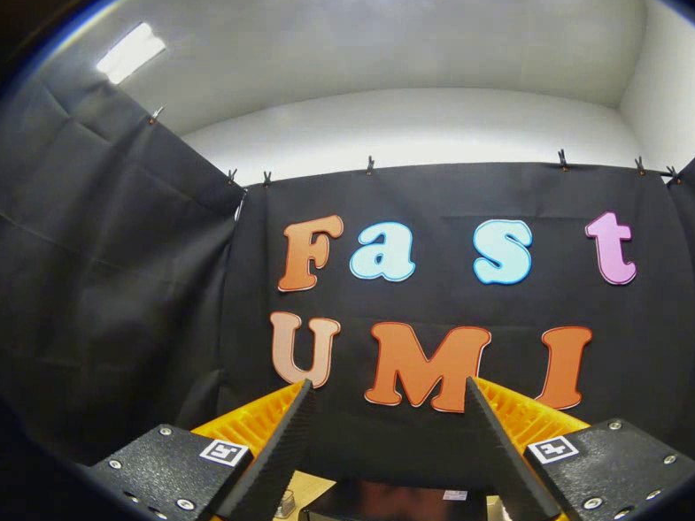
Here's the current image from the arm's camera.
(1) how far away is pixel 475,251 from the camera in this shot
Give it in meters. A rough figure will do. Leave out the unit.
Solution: 0.79
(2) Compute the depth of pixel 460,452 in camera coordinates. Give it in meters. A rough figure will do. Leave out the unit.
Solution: 0.57
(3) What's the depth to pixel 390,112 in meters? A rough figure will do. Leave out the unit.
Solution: 2.04
